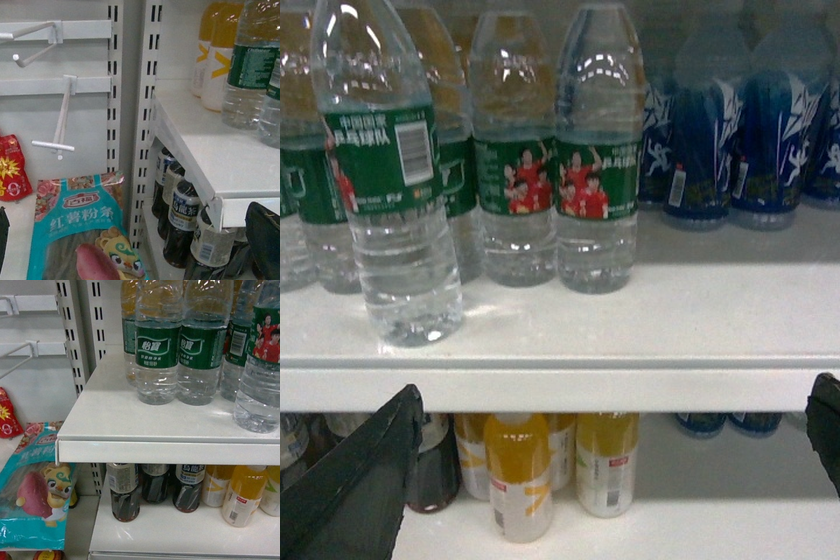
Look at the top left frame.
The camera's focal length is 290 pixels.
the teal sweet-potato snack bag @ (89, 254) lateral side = left
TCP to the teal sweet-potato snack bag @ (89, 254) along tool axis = 248 mm
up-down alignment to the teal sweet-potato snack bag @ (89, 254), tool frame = down 301 mm
